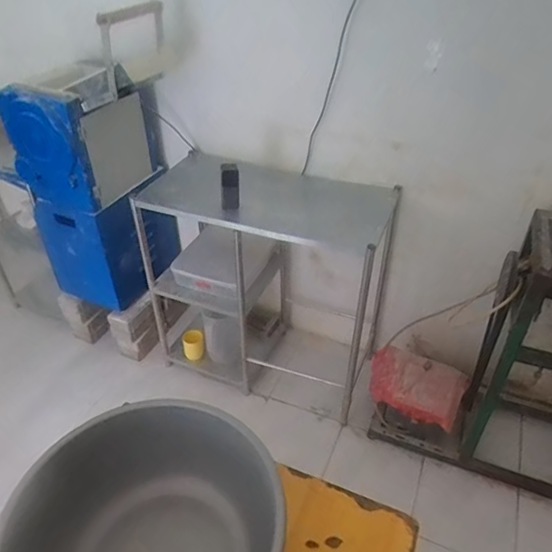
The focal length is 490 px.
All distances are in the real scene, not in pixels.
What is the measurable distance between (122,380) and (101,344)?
0.193 meters

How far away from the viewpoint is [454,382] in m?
1.591

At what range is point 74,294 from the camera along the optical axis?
1.879 m

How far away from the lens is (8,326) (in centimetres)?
208.3

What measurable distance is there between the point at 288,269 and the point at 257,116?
0.599 m

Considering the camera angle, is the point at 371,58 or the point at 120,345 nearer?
the point at 371,58

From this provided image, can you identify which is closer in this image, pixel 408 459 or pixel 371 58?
pixel 371 58

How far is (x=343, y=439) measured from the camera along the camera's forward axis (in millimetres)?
1770

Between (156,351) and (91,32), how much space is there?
1.179m

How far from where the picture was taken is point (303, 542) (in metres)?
0.766

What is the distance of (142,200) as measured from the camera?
1520mm

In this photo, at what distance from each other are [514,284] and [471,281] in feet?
0.986

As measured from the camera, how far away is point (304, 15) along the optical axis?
1289mm

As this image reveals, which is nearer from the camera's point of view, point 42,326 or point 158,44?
point 158,44

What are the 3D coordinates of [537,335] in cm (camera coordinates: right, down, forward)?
(93.2, 21.4, 173.5)

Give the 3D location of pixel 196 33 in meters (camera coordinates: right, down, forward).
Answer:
(-0.241, -0.737, 1.481)

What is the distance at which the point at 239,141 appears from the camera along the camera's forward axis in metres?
1.653

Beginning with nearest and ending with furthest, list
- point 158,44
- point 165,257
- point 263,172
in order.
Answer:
point 158,44 → point 263,172 → point 165,257

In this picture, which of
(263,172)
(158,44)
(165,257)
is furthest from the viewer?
(165,257)

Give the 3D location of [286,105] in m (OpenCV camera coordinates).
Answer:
(0.033, -0.523, 1.498)

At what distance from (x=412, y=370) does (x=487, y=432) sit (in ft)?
1.590

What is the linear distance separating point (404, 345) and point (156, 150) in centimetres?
119.3

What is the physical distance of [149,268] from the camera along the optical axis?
5.289 ft
